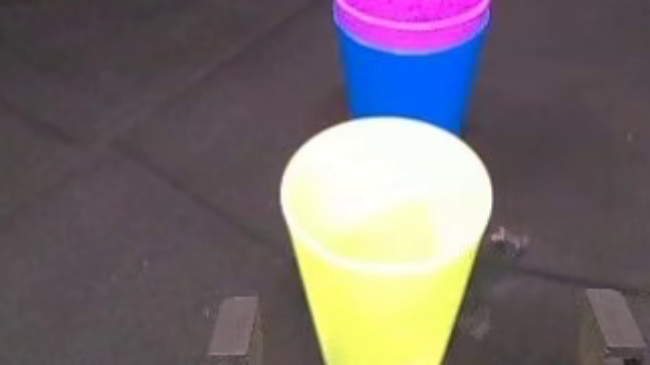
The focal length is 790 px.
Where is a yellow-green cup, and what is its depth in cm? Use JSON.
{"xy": [388, 249], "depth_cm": 28.8}
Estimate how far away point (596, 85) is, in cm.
41.5
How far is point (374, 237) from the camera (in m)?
0.285
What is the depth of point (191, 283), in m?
0.311
